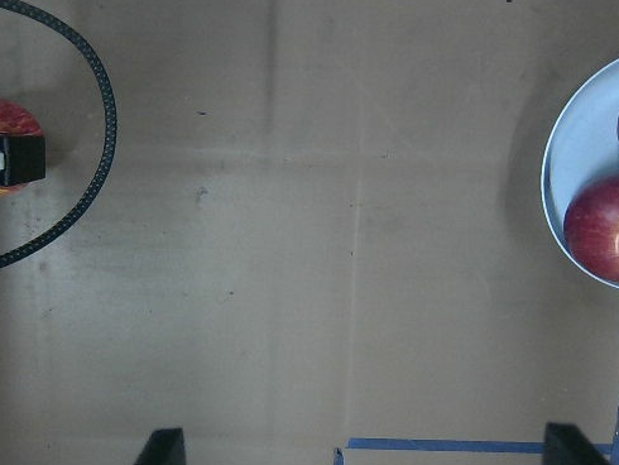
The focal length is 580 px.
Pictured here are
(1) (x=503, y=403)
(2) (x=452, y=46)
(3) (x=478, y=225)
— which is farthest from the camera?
(1) (x=503, y=403)

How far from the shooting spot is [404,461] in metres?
0.498

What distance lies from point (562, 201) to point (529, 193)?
0.025m

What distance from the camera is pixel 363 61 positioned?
0.431 meters

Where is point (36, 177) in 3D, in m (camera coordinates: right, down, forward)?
(-0.160, -0.032, 0.344)

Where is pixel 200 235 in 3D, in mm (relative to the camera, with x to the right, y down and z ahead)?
(-86, 2, 460)

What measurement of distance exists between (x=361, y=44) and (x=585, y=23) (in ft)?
0.543

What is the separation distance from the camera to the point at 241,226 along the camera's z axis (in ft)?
1.504

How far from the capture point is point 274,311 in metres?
0.472

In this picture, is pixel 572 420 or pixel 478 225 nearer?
pixel 478 225

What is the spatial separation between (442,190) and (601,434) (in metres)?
0.253

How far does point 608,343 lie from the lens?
0.474 meters

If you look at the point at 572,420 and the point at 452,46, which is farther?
the point at 572,420

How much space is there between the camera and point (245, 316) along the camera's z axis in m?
0.474

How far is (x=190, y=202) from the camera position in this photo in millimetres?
455

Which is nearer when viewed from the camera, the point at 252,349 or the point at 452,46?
the point at 452,46

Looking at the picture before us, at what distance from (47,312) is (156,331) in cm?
8.8

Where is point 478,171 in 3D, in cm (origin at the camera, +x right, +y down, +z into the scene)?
(13.0, -4.7, 44.7)

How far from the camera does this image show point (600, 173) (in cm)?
44.0

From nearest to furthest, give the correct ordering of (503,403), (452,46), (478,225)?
1. (452,46)
2. (478,225)
3. (503,403)

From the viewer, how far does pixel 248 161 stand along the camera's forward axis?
44.8 cm

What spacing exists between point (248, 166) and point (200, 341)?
0.489ft

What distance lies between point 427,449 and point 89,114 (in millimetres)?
385
